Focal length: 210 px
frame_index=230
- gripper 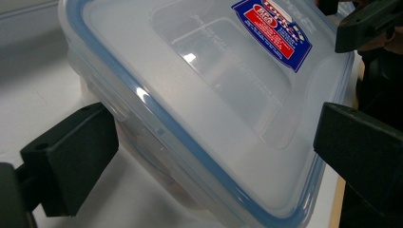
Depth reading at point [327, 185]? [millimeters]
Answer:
191
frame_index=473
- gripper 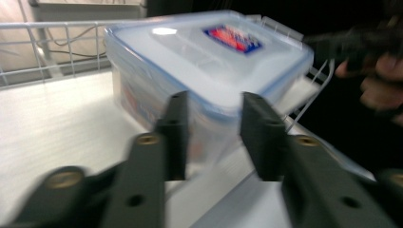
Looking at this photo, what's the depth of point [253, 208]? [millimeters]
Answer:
368
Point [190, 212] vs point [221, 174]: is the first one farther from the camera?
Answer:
No
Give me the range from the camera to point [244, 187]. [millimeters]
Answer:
395
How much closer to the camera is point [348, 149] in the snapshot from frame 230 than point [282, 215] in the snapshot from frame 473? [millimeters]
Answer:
299
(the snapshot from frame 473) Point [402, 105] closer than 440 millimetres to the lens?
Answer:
Yes
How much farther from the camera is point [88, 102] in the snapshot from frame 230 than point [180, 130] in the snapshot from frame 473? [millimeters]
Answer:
41
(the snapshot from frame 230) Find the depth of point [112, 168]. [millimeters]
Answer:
116
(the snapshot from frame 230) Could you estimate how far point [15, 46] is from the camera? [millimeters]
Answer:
122
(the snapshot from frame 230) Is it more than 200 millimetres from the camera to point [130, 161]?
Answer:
No
